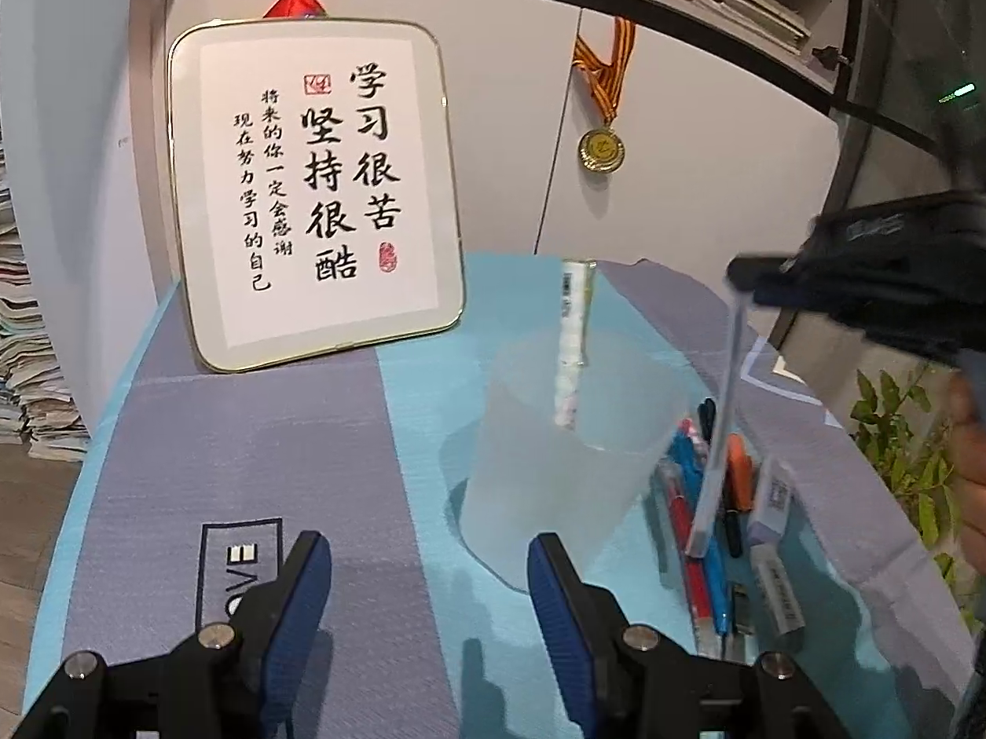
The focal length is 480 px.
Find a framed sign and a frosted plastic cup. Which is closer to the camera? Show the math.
Framed sign: at (313, 181), depth ≈ 27.4 cm
Frosted plastic cup: at (540, 478), depth ≈ 15.7 cm
Comparison: 15.7 < 27.4
Closer: frosted plastic cup
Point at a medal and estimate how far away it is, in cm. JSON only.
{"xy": [600, 152], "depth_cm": 54.1}
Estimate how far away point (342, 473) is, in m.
0.241
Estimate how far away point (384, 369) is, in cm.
30.9
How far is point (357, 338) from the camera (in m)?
0.317
